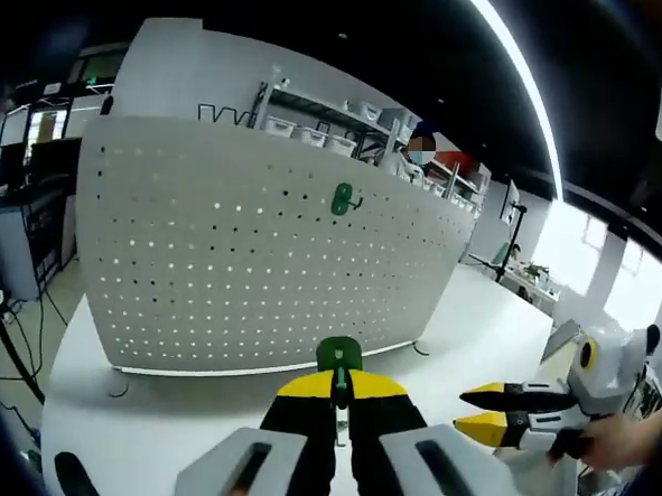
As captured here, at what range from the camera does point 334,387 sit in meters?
0.09

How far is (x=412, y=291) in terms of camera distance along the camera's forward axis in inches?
18.77

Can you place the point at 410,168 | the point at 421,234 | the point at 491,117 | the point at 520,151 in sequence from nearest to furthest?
the point at 421,234 < the point at 410,168 < the point at 491,117 < the point at 520,151

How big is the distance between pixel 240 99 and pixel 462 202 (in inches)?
145.51

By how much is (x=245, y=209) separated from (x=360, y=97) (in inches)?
130.22

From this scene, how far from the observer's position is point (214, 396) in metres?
0.28

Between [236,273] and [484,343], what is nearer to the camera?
[236,273]

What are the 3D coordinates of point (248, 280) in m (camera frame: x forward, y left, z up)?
(0.294, 0.108, -0.042)

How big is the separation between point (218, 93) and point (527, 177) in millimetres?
5663

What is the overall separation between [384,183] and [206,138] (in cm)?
24.6

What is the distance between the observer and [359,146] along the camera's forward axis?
3104 millimetres

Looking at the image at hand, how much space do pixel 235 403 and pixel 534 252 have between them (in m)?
5.42

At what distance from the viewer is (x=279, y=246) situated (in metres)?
0.30

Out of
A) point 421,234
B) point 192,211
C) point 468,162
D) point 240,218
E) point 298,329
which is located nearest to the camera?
point 192,211

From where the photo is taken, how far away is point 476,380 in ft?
1.51

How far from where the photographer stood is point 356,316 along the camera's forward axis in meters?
0.42

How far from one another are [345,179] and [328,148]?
7.494 ft

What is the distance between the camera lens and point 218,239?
10.09 inches

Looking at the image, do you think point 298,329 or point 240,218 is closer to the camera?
point 240,218

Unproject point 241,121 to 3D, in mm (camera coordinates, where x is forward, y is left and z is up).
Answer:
(2240, 1005, 1419)

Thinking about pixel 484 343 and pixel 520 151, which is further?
pixel 520 151

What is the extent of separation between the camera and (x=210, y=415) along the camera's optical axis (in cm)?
24.8

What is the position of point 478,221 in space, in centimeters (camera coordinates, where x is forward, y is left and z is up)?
(438.0, -318.2, 61.9)
